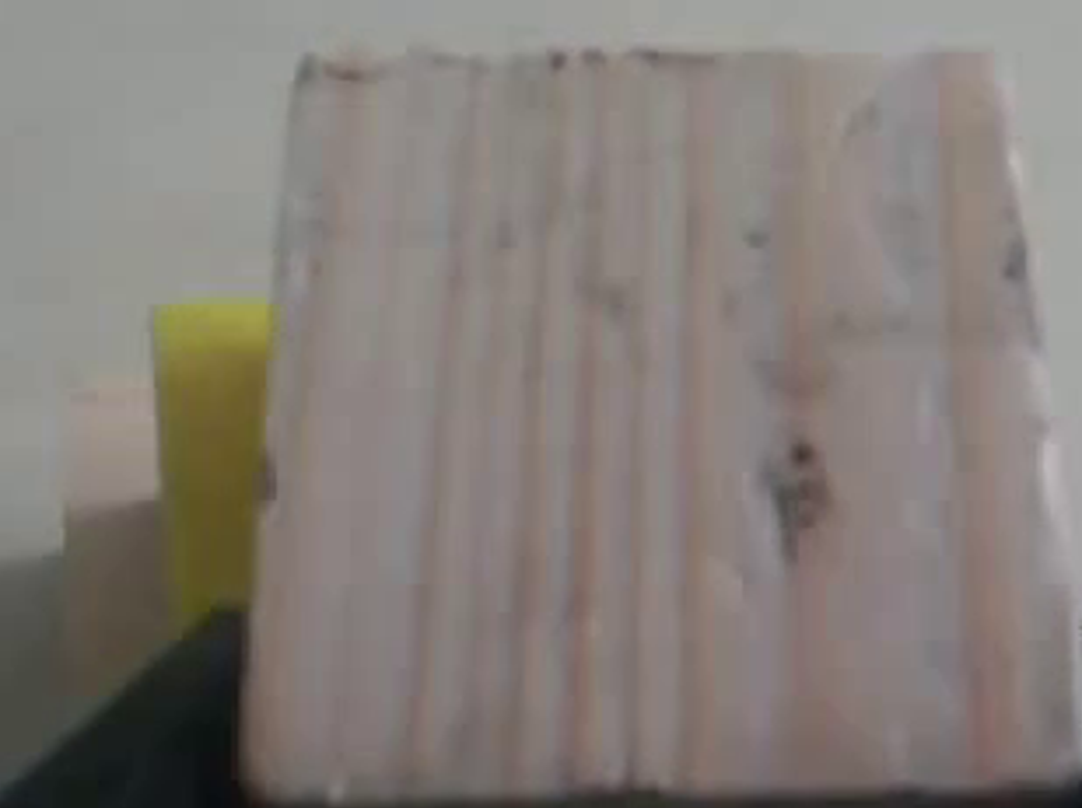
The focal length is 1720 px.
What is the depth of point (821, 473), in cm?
9.8
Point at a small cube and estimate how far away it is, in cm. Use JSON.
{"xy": [663, 578], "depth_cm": 9.5}
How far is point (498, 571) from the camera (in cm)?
9.6
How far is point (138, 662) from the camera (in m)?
0.202
